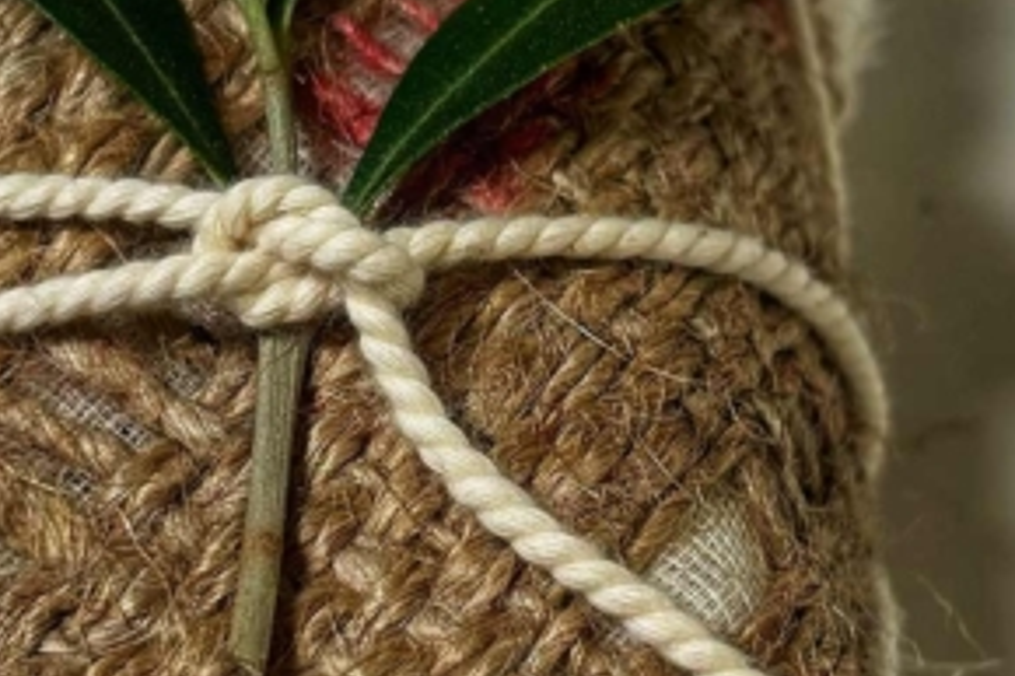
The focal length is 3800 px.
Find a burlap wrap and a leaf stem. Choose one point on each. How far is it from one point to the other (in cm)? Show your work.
Burlap wrap: at (407, 628), depth ~ 22.7 cm
Leaf stem: at (267, 422), depth ~ 23.0 cm
Gap in the image plane ~ 1.5 cm
Depth gap = 23.0 - 22.7 = 0.3 cm
Straight-line distance = sqrt(gap in the image plane**2 + depth gap**2) = sqrt(1.5**2 + 0.3**2) = 1.5 cm
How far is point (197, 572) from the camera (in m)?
0.229
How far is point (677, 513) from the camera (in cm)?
23.3
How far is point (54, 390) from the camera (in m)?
0.236
